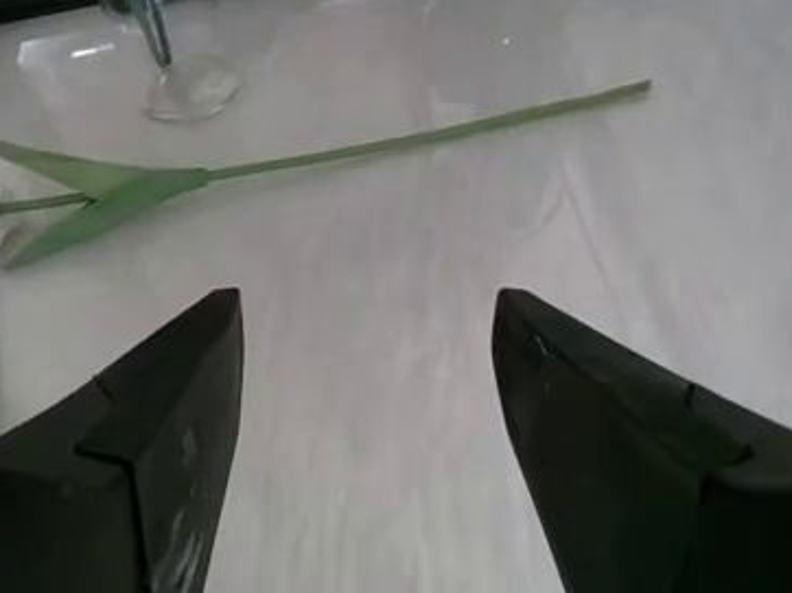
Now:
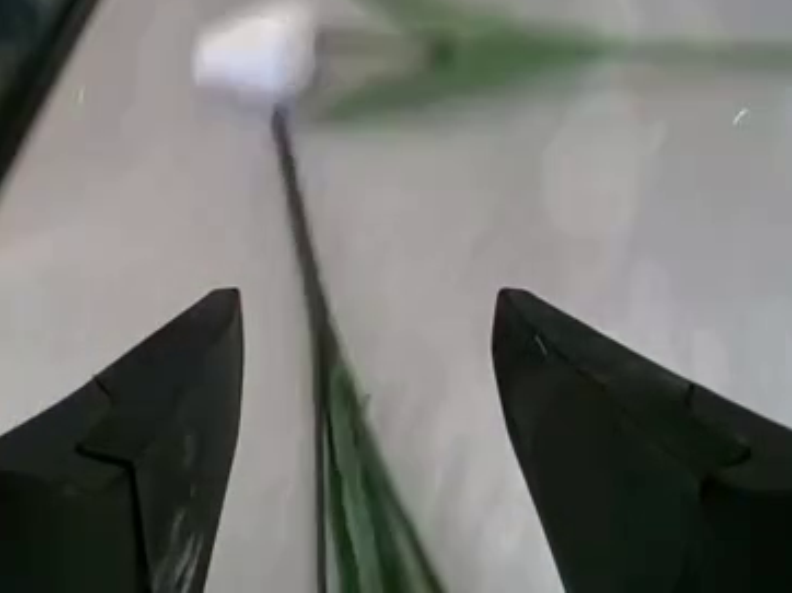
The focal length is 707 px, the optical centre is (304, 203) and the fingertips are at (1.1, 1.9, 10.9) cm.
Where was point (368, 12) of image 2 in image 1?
[48, 178]
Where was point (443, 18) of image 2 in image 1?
[89, 177]
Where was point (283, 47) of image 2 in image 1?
out of view
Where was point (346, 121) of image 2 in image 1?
[32, 264]
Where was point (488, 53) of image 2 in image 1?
[132, 193]
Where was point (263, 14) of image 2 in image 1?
out of view
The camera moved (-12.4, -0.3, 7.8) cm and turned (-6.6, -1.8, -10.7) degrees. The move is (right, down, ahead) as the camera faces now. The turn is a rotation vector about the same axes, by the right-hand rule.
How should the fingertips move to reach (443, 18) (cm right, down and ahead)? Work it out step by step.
Match in image 1: (89, 177)
Lens distortion: small
Corrected for the turn = (89, 177) rotated by (6.6, 1.8, 10.7) degrees = (126, 58)
Parallax in x = 126 - 443 = -317 px
Pixels from centre = 126 - 304 = -178 px
Depth = (focal length · move right - pixels from centre · move ahead) / parallax = (707 · (-12.4) - (-178) · 7.8) / (-317) = (-8766.8 - (-1388.4)) / (-317) = -7378.4 / (-317) = 23.3 cm
Right of the camera = (x - centre x) · depth / focal length = (443 - 304) · 23.3 / 707 = 4.6 cm
Down from the camera = (y - centre y) · depth / focal length = (18 - 203) · 23.3 / 707 = -6.1 cm
Offset = (right, down, depth) - fingertips = (4.6, -6.1, 23.3) - (1.1, 1.9, 10.9) = (3.5, -8.0, 12.4) cm
Would closing now pinch that exact spot? no
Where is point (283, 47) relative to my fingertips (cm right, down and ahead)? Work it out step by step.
Match in image 1: out of view, so can't triangulate
Depth ≈ 22.7 cm
Right of the camera = (x - centre x) · depth / focal length = (283 - 304) · 22.7 / 707 = -0.7 cm
Down from the camera = (y - centre y) · depth / focal length = (47 - 203) · 22.7 / 707 = -5.0 cm
Offset = (right, down, depth) - fingertips = (-0.7, -5.0, 22.7) - (1.1, 1.9, 10.9) = (-1.8, -6.9, 11.8) cm
Would closing now pinch that exact spot? no
